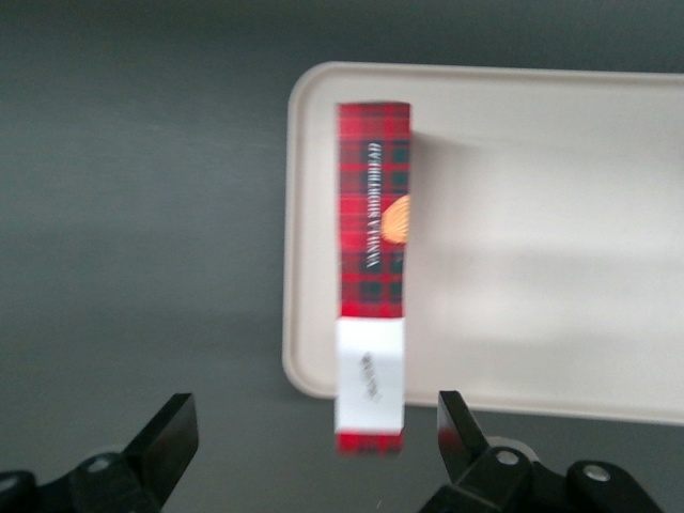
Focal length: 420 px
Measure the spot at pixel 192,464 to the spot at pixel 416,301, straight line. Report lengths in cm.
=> 25.7 centimetres
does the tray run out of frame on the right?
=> yes, it's cut off there
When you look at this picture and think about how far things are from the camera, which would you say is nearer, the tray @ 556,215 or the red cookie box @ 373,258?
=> the red cookie box
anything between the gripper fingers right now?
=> no, they're open and empty
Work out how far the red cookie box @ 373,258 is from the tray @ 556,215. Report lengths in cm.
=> 17.5 centimetres
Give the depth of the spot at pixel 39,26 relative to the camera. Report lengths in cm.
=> 32.6 centimetres
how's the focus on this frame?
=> a bit soft, small text is blurry
